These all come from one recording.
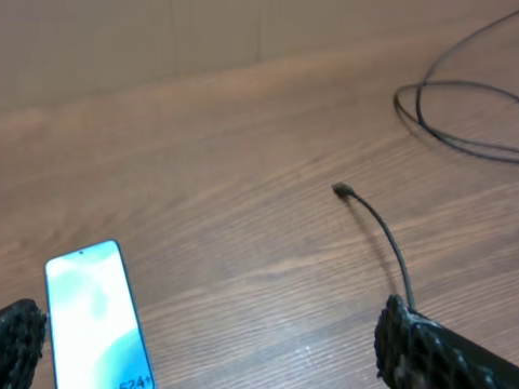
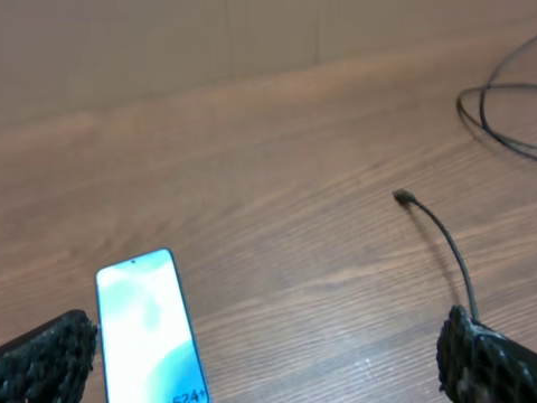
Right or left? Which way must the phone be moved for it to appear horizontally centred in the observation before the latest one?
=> Right.
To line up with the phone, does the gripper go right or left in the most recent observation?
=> Left.
